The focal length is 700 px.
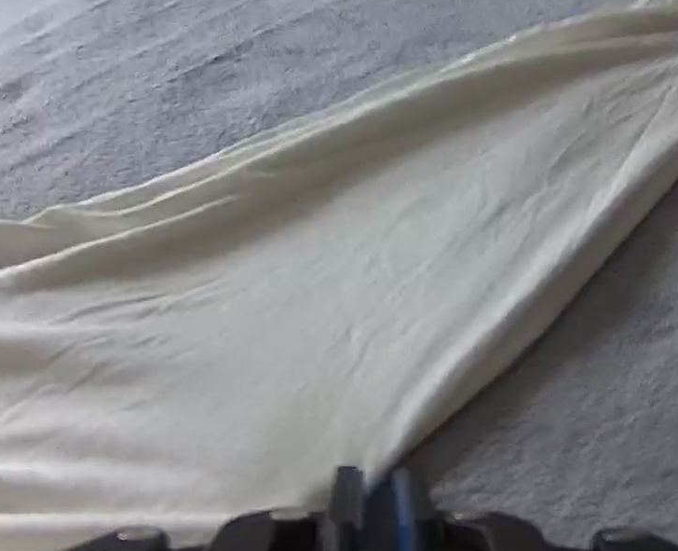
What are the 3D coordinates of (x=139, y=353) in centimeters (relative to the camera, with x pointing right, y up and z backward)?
(-6.2, -2.4, -21.0)

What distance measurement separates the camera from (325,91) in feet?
1.101

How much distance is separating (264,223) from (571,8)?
11.01 inches

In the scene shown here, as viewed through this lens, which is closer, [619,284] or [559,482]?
[559,482]

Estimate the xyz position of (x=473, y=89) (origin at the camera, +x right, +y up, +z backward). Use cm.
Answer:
(6.2, 8.7, -31.2)

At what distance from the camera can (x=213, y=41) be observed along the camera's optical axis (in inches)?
15.91

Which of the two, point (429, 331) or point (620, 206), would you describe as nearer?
point (429, 331)

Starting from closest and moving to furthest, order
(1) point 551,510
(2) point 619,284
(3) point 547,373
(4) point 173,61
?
(1) point 551,510 → (3) point 547,373 → (2) point 619,284 → (4) point 173,61

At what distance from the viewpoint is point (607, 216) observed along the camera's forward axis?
23.7 cm

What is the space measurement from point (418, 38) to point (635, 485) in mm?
290

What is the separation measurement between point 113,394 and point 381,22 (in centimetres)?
29.1

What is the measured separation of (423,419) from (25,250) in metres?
0.165

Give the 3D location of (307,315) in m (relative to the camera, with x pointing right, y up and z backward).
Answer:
(-0.010, -0.012, -0.217)

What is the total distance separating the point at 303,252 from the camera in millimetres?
240

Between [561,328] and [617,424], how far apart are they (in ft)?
0.127

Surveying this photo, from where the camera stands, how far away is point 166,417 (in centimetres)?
19.2

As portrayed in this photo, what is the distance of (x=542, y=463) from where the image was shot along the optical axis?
0.171 meters

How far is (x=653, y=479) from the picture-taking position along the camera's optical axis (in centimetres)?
16.3

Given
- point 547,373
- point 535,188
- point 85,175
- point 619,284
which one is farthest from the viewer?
point 85,175

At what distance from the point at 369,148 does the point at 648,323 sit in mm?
135

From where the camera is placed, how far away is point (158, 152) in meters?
0.309

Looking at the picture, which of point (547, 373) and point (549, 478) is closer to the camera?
point (549, 478)

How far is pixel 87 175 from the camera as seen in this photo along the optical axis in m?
0.302
